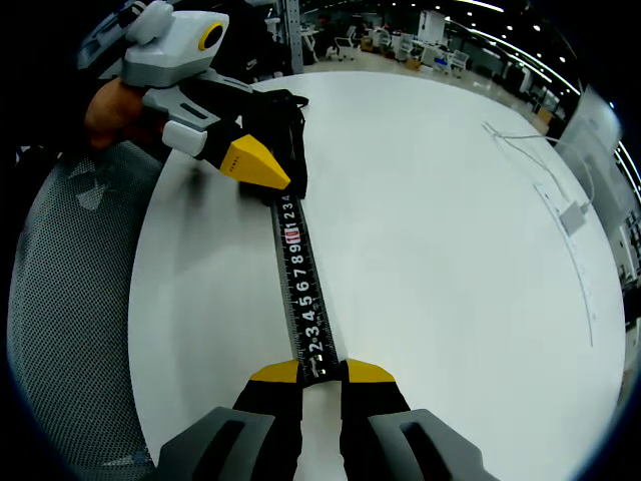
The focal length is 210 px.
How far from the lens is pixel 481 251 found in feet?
0.493

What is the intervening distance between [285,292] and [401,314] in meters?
0.079

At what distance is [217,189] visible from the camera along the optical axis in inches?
7.43

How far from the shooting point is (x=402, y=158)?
0.195 metres

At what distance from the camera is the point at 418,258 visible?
0.150 meters

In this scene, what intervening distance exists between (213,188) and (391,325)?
8.01 inches

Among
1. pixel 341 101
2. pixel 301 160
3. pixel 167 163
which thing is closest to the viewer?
pixel 301 160

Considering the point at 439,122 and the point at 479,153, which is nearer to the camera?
the point at 479,153

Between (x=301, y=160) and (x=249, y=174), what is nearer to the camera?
(x=249, y=174)

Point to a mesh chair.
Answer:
(74,301)

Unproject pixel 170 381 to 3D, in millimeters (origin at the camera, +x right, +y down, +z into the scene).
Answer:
(-121, 100, 115)

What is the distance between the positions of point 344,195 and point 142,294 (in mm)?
210

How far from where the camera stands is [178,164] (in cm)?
21.7

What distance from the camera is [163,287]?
148 mm

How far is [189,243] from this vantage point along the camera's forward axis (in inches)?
6.48

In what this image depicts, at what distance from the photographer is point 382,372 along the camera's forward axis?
8.6cm

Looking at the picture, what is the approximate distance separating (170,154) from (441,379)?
0.414m

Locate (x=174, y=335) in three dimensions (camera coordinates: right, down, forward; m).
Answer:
(-0.118, 0.063, 0.131)
